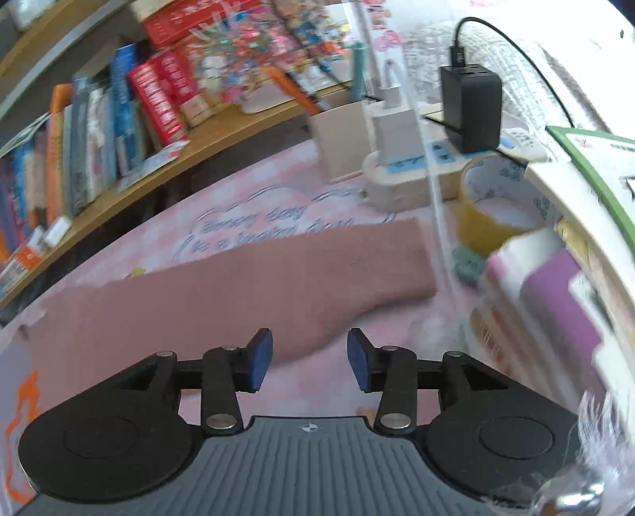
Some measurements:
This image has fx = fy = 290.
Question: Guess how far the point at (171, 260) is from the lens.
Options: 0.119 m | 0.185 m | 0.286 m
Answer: 0.286 m

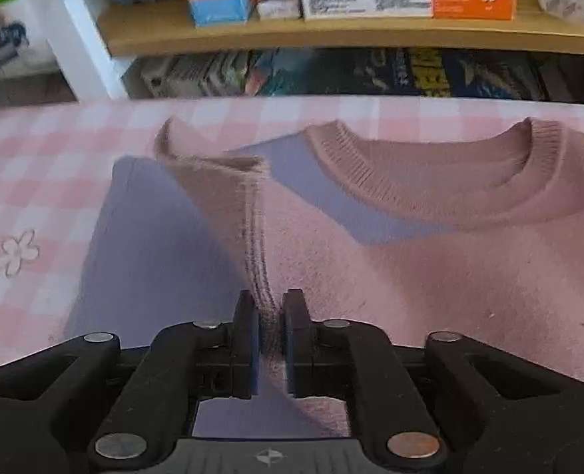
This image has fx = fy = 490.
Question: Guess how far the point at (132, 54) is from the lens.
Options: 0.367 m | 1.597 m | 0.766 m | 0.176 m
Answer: 0.367 m

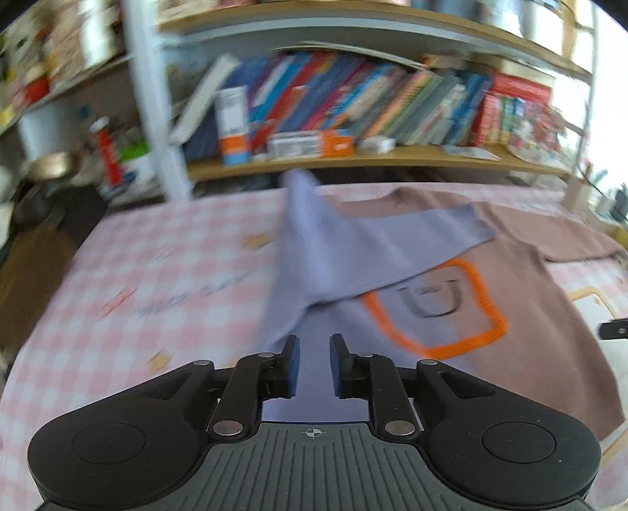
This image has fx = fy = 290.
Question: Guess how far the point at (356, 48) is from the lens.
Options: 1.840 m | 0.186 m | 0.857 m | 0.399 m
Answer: 0.399 m

